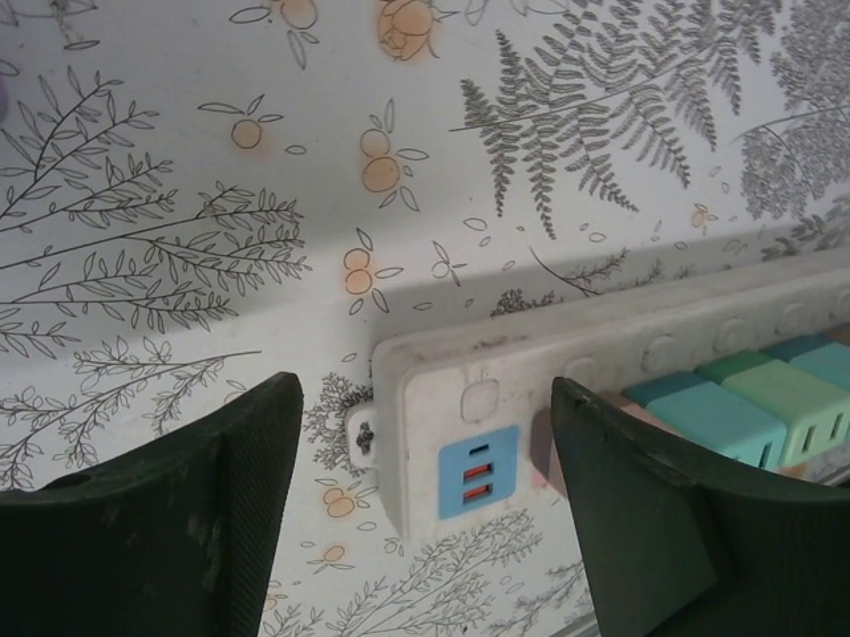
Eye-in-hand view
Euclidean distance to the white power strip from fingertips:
2.5 cm
